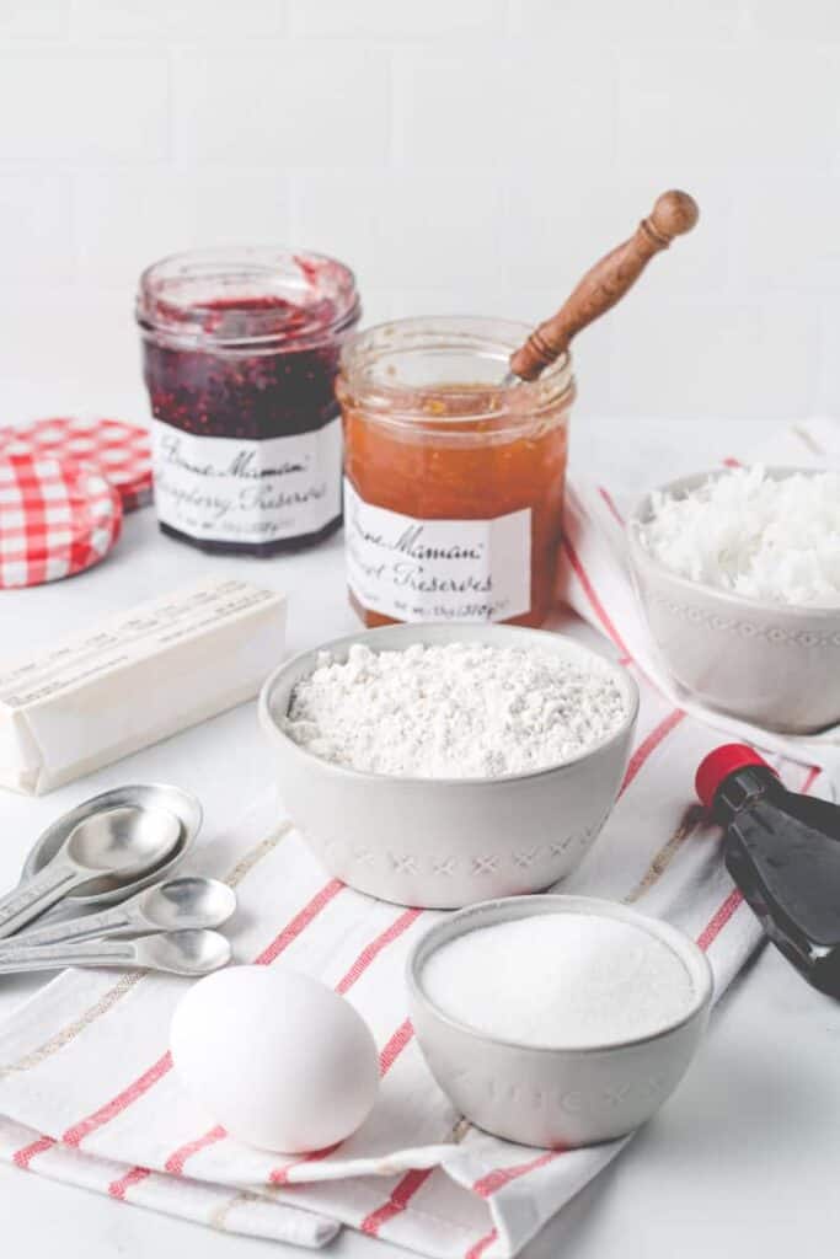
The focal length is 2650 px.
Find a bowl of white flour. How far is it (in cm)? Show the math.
Pixel: (449, 756)
Edge pixels: (274, 761), (626, 753)
Apparent span = sqrt((626 - 274)^2 + (761 - 753)^2) = 352 px
True span ≈ 10.2 cm
Distance = focal length * true span / apparent span = 2650 * 10.2 / 352 = 76.8 cm
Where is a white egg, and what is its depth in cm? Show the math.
Pixel: (274, 1059)
Edge pixels: (181, 1001), (368, 1114)
Apparent span = sqrt((368 - 181)^2 + (1114 - 1001)^2) = 218 px
True span ≈ 5.5 cm
Distance = focal length * true span / apparent span = 2650 * 5.5 / 218 = 66.9 cm
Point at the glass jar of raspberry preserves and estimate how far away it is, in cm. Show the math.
Pixel: (247, 395)
Edge pixels: (245, 248), (250, 553)
Apparent span = sqrt((250 - 245)^2 + (553 - 248)^2) = 305 px
True span ≈ 11.6 cm
Distance = focal length * true span / apparent span = 2650 * 11.6 / 305 = 100.8 cm
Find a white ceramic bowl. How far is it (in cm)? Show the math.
Pixel: (449, 814)
Edge pixels: (282, 791), (615, 798)
Apparent span = sqrt((615 - 282)^2 + (798 - 791)^2) = 333 px
True span ≈ 9.5 cm
Distance = focal length * true span / apparent span = 2650 * 9.5 / 333 = 75.6 cm
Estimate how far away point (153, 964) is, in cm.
73.7
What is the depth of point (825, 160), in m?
1.182
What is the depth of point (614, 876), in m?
0.793
